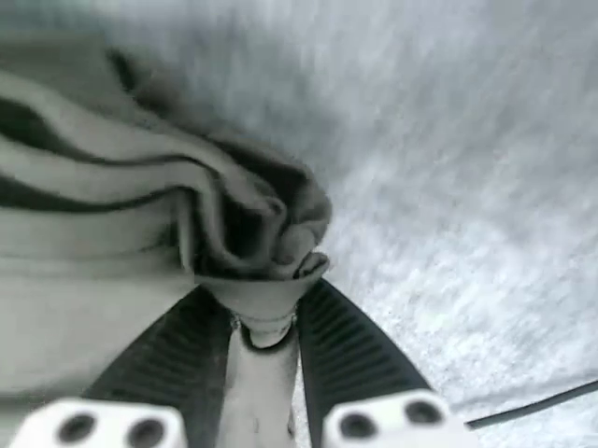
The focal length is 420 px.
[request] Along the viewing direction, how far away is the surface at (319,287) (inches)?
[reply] 4.8 inches.
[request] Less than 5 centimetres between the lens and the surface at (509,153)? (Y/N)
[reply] N.
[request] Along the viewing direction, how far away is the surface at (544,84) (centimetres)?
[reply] 11.0 centimetres.
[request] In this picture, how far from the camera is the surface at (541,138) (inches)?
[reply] 4.7 inches.
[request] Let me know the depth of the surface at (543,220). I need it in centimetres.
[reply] 13.3 centimetres.
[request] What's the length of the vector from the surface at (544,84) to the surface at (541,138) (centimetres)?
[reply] 1.5 centimetres.
